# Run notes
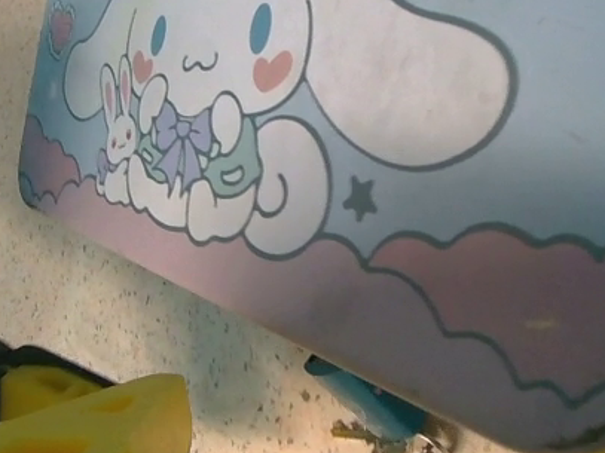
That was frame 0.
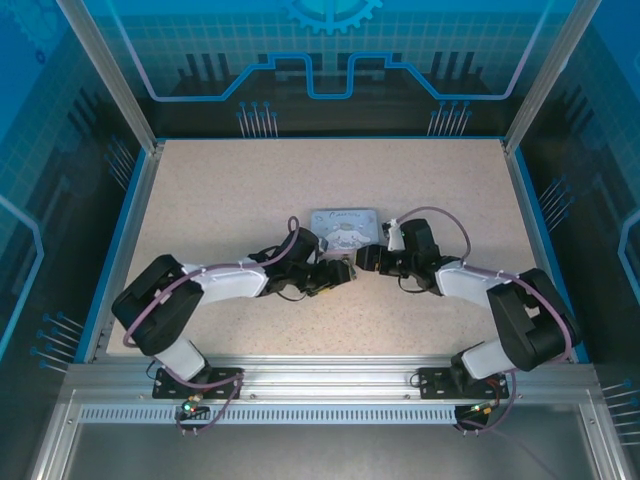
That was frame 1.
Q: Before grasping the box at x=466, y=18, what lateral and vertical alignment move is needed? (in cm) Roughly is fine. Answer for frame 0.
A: 1cm to the right / 6cm up
